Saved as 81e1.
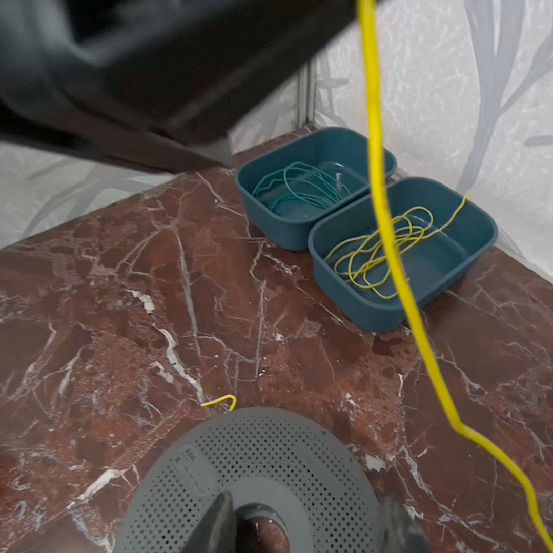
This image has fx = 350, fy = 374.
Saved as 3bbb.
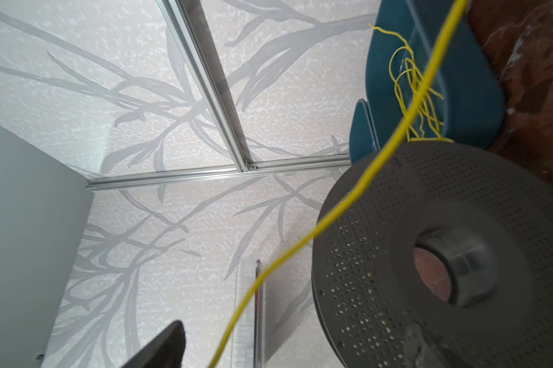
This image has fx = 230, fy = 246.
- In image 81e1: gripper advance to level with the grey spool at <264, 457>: 6 inches
